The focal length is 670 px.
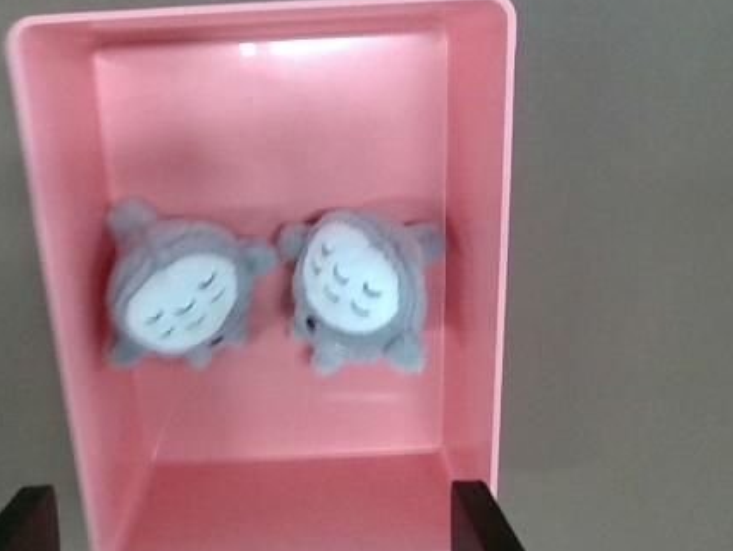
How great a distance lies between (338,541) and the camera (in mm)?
420

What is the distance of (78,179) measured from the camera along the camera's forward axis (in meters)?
0.370

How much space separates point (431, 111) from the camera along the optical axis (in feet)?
1.380

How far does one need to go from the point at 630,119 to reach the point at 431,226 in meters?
0.142

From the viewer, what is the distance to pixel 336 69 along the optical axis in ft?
1.333

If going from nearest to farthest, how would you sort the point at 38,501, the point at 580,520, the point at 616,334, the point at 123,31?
the point at 38,501
the point at 123,31
the point at 616,334
the point at 580,520

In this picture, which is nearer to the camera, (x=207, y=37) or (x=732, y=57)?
(x=207, y=37)

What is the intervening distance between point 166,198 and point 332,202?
109 millimetres

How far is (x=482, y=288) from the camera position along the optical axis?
386 millimetres

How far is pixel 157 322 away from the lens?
1.224ft

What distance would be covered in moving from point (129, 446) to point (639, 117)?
1.313 ft

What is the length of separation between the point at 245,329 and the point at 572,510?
0.290m

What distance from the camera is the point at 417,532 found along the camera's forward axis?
43.0cm

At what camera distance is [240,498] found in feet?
1.486

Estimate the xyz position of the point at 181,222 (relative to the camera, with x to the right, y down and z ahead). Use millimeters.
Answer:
(-110, -31, 387)

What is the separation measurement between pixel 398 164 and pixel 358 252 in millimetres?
77

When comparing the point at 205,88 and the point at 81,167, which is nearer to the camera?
the point at 81,167

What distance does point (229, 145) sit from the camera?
16.35 inches

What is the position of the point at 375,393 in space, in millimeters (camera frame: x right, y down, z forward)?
(6, 84, 482)

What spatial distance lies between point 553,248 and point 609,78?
11.3 centimetres

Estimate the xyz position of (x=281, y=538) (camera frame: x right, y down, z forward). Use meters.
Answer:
(-0.054, 0.165, 0.422)

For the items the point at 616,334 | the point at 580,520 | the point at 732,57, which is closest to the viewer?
the point at 732,57

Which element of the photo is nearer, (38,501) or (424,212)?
(38,501)
